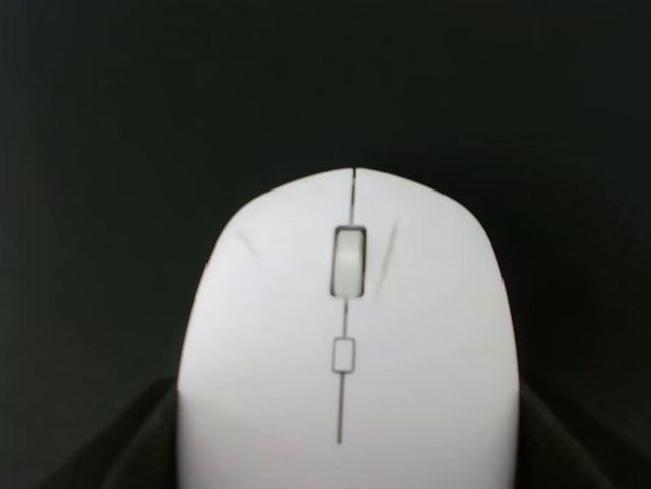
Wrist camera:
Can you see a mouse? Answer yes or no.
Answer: yes
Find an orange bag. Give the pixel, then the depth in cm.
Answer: orange bag not found
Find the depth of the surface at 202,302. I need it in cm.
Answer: 12.4 centimeters
